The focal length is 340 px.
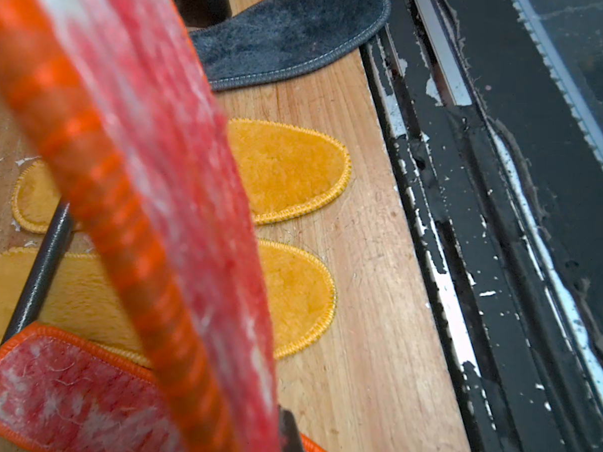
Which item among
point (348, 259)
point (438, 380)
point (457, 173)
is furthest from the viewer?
point (457, 173)

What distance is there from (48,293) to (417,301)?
231mm

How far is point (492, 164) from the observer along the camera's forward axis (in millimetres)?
246

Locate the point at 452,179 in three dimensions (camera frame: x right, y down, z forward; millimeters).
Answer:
(96, -28, 242)

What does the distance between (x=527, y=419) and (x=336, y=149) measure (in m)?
0.17

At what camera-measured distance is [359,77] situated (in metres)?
0.27

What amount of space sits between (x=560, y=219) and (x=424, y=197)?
0.249ft

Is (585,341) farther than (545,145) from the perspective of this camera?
No

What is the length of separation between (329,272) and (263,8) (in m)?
0.22

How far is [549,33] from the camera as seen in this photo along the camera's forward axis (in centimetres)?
28.7

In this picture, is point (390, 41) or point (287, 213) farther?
point (390, 41)

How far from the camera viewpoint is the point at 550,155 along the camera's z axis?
9.70 inches

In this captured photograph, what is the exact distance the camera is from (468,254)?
0.730 feet

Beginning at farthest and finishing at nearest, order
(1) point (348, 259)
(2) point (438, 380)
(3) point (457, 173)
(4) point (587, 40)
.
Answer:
(4) point (587, 40)
(3) point (457, 173)
(1) point (348, 259)
(2) point (438, 380)

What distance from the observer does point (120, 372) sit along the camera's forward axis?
0.17 metres

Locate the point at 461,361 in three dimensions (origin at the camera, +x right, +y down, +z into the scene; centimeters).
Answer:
(8.5, 7.0, 19.9)

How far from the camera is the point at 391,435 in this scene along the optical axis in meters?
0.18

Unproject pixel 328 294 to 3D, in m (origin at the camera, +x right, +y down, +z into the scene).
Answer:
(0.014, 0.038, 0.203)

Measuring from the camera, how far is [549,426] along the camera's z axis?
18.9cm

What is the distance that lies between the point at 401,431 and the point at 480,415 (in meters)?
0.04

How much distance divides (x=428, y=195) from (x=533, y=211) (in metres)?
0.06

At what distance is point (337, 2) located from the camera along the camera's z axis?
0.29 metres

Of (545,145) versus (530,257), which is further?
(545,145)
